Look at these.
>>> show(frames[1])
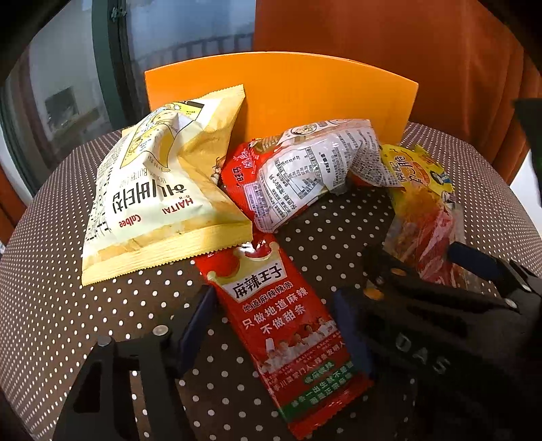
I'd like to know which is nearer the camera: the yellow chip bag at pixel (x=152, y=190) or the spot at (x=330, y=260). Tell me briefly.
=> Should be the yellow chip bag at pixel (x=152, y=190).
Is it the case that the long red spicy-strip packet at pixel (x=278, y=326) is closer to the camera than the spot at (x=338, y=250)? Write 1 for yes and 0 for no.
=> 1
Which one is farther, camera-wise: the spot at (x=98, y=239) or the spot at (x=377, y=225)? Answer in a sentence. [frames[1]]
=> The spot at (x=377, y=225) is deeper.
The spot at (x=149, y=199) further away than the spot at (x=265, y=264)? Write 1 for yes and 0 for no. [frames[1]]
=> 0
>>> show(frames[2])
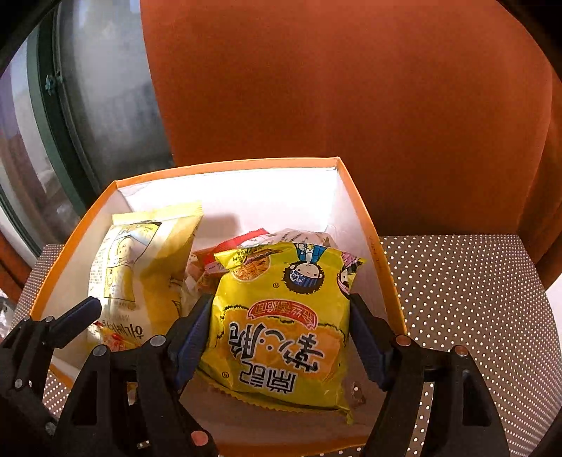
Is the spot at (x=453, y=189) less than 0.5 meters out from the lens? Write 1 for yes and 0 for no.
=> 1
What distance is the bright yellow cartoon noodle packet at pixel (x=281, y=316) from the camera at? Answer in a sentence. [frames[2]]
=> Its depth is about 0.091 meters.
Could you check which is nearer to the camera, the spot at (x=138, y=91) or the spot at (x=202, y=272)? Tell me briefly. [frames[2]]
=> Closer: the spot at (x=202, y=272)
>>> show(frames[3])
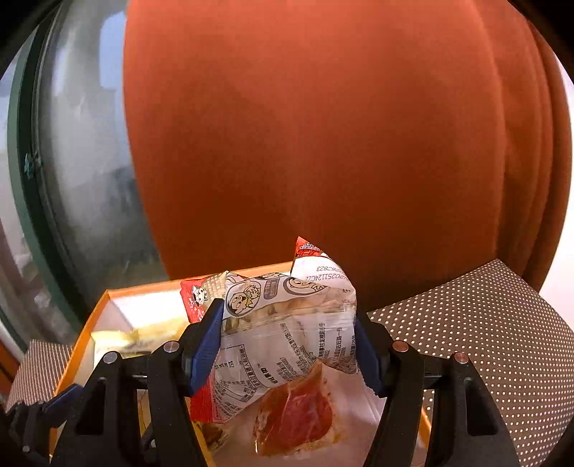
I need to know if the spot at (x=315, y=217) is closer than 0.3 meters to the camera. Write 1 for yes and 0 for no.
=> 1
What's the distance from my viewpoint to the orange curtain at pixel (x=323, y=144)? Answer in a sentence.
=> The camera is 0.173 meters from the orange curtain at pixel (x=323, y=144).
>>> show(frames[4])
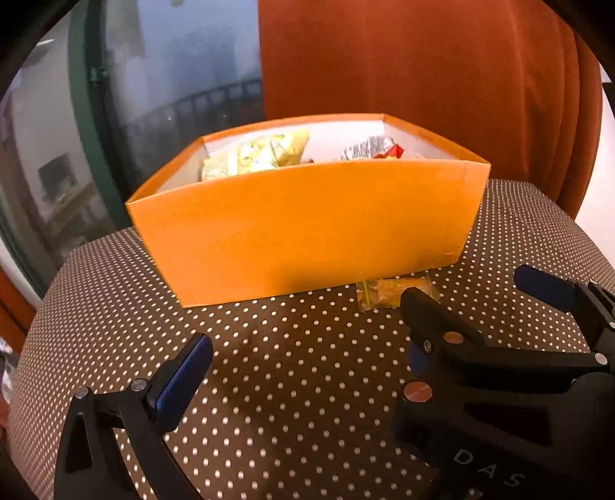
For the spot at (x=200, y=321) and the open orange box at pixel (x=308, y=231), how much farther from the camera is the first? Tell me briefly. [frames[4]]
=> About 0.031 meters.
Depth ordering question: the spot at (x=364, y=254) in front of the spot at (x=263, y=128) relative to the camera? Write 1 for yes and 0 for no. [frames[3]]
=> 0
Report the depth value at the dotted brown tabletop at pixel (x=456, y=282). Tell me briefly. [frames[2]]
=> 0.223 meters from the camera.
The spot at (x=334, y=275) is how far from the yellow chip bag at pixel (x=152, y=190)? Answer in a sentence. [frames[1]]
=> It's about 0.110 meters.
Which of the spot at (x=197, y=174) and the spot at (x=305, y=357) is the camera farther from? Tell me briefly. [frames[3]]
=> Looks like the spot at (x=197, y=174).
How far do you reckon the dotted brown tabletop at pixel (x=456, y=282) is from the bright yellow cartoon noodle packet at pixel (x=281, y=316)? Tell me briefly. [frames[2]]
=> Roughly 0.280 meters.
